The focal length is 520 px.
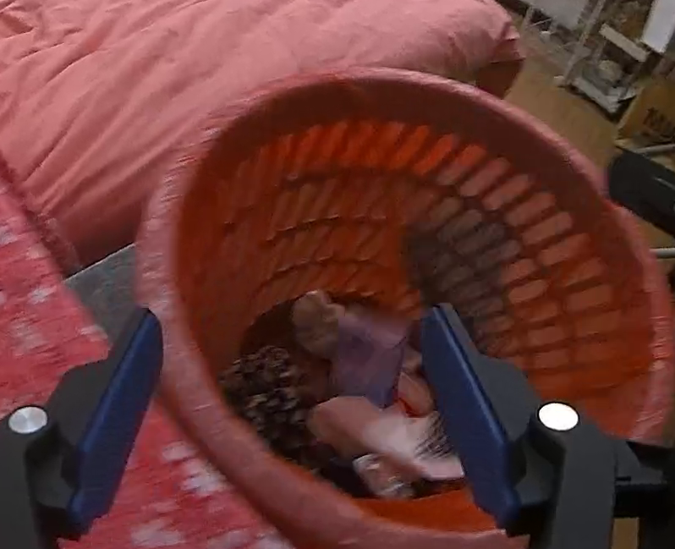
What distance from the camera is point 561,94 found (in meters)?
1.69

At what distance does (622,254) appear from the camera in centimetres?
26.9

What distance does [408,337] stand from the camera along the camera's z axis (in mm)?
416

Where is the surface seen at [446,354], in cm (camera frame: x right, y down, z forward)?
(2.2, 1.6, 10.2)

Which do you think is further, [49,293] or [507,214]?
[507,214]

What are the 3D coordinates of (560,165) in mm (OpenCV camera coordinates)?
(138, -62, 293)

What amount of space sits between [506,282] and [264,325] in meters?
0.19

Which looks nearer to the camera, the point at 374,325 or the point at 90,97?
the point at 374,325

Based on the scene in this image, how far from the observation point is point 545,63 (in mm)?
1804

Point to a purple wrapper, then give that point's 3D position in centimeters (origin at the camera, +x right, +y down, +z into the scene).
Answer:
(370, 350), at (2.6, 5.9, 39.9)

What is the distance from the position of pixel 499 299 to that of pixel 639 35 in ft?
5.42

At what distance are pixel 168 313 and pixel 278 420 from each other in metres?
0.20

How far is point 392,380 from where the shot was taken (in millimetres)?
384

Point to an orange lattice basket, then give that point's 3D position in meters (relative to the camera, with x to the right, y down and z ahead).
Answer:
(552, 181), at (0.136, -0.054, 0.302)

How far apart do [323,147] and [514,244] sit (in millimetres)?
146

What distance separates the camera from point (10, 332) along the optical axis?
0.503ft

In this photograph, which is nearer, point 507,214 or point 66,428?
point 66,428

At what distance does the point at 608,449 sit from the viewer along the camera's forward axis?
0.233ft

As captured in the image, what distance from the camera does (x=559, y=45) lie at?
183.9 centimetres
